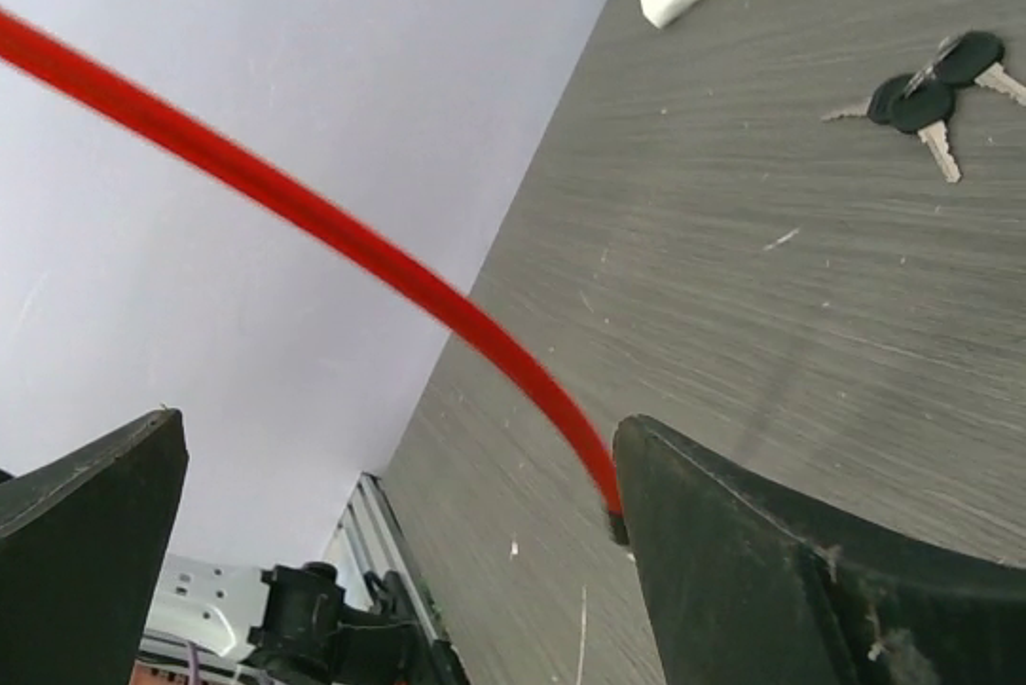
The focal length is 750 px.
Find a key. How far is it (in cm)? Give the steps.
Pixel: (973, 63)
Edges: (979, 84), (992, 35)
Size in pixels = √((992 - 979)² + (84 - 35)²) = 51 px
Actual size ≈ 2.4 cm
Distance from the camera = focal length × actual size / size in pixels = 750 × 2.4 / 51 = 35.3 cm
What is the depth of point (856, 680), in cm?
7.0
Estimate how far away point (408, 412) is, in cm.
93.9
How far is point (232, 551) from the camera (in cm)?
92.9
